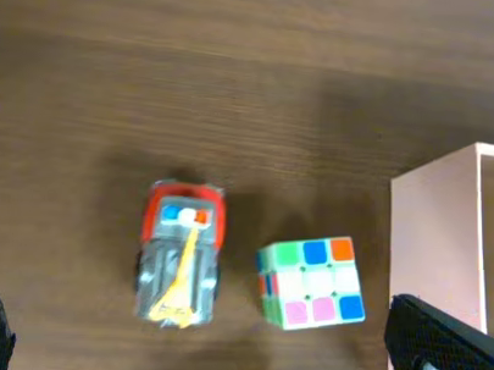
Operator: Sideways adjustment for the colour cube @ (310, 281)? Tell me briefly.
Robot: 0.072 metres right, approximately.
